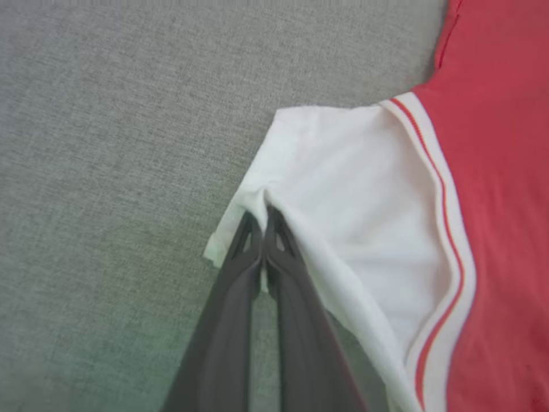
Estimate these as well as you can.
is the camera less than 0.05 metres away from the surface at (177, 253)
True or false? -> False
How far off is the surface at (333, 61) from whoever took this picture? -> 0.141 metres
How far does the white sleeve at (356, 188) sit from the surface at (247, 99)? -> 0.063 metres
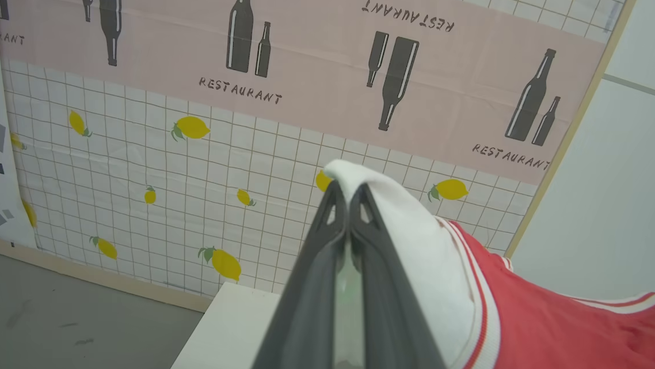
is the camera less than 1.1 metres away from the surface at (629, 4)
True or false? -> True
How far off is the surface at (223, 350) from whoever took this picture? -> 0.639 metres
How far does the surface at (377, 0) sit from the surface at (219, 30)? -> 0.313 metres
